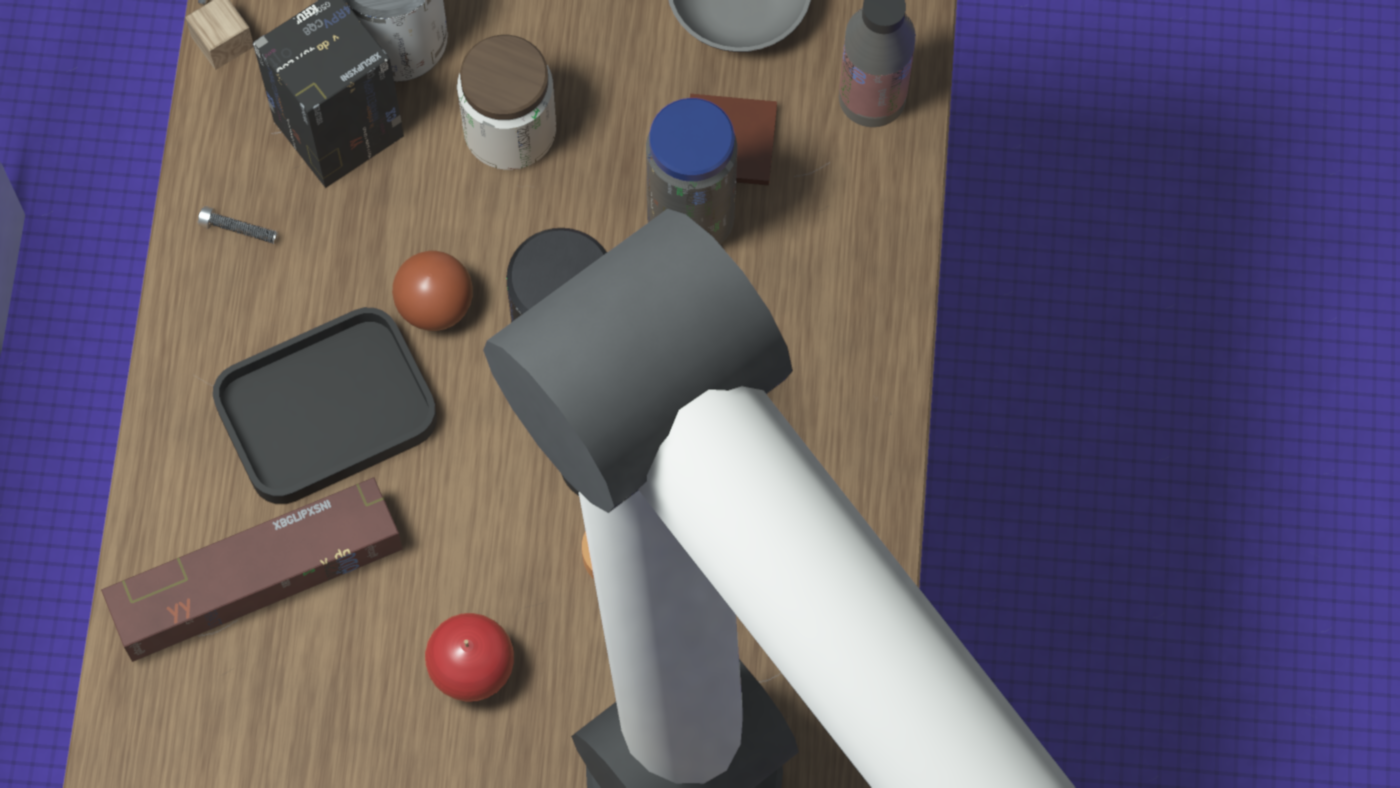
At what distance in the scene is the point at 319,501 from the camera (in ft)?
7.308

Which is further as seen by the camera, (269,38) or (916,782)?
(269,38)

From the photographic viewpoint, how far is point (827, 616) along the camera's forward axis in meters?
1.509

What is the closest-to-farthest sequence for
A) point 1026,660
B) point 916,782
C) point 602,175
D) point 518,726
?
point 916,782 < point 518,726 < point 602,175 < point 1026,660

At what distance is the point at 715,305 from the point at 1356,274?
5.488 ft

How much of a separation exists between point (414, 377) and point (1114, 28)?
43.57 inches

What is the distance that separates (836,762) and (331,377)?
0.450 m

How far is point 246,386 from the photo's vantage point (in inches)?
90.32

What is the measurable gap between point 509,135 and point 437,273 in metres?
0.114

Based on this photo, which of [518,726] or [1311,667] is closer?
[518,726]

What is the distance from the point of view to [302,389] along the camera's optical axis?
229.4cm

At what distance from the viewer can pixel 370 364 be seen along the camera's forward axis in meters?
2.301

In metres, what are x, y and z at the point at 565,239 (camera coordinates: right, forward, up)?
(-0.092, 2.220, 0.106)

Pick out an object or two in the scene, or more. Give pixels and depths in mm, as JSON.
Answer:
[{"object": "block", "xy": [219, 32], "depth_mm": 2358}, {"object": "jar", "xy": [693, 165], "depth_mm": 2204}]

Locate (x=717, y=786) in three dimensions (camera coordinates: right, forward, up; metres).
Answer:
(0.011, 2.068, -0.250)

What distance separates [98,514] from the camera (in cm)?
296.8

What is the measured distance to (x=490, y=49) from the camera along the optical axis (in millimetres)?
2286

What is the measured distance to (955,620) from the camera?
9.644ft
